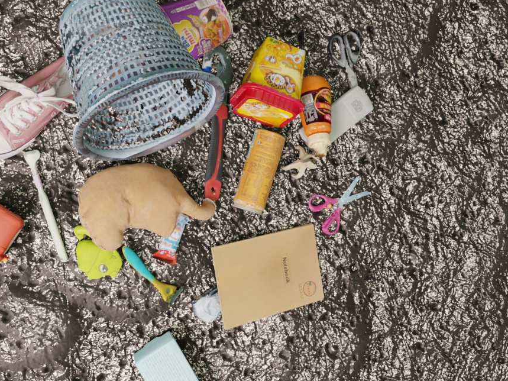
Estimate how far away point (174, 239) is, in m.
0.93
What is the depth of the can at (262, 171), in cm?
96.7
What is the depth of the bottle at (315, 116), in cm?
97.4
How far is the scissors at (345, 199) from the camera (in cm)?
103.9
